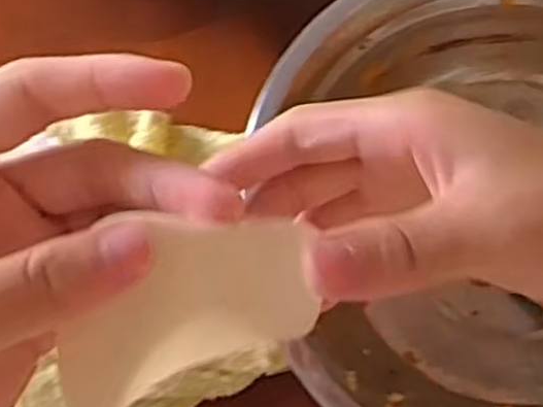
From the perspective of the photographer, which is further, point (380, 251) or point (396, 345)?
point (396, 345)

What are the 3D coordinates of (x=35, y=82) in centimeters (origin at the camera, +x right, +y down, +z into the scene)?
(-5.5, -2.9, 19.3)

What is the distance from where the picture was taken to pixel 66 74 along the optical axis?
0.192m

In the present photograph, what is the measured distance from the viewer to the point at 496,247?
0.193m

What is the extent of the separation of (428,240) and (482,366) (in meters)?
0.205

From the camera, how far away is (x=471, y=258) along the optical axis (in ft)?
0.633

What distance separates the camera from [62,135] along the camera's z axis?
422 millimetres

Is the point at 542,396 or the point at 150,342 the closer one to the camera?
the point at 150,342

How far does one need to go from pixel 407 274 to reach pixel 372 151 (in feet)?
0.145

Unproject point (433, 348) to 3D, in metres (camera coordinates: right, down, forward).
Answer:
(0.076, 0.068, 0.375)

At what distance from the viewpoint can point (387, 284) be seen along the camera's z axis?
0.190 metres

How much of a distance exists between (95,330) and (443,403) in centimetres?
20.1

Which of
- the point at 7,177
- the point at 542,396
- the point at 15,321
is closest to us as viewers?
the point at 15,321

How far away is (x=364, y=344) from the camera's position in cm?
36.1

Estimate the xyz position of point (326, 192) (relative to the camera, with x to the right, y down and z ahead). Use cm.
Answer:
(1.7, -0.4, 24.5)

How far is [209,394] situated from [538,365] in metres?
0.153

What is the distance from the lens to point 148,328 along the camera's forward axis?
218mm

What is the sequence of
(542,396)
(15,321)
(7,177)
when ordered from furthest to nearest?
(542,396), (7,177), (15,321)

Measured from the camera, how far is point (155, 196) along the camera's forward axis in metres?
0.197

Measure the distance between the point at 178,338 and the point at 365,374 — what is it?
0.141 metres

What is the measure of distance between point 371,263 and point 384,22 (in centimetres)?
21.5

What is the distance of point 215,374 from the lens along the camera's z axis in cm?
37.1

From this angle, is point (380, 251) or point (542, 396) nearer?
point (380, 251)
